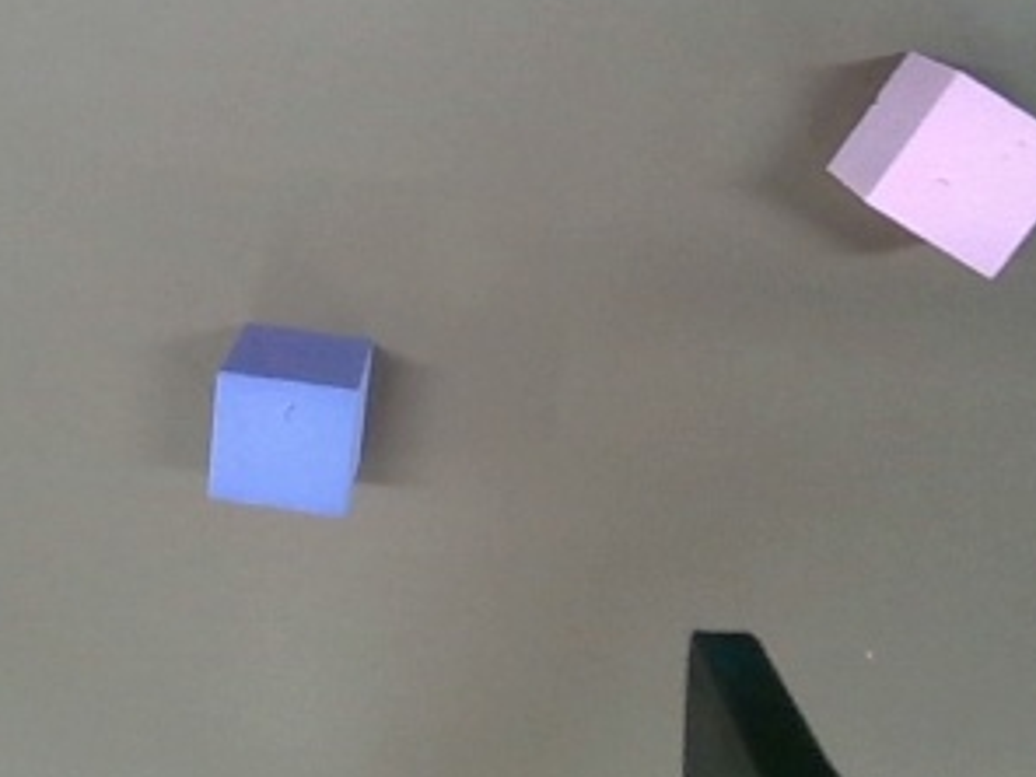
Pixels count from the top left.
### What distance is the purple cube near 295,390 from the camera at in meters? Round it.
Around 0.57 m.

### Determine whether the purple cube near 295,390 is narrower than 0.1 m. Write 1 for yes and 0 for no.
1

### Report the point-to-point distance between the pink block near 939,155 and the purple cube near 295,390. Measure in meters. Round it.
Around 0.27 m.

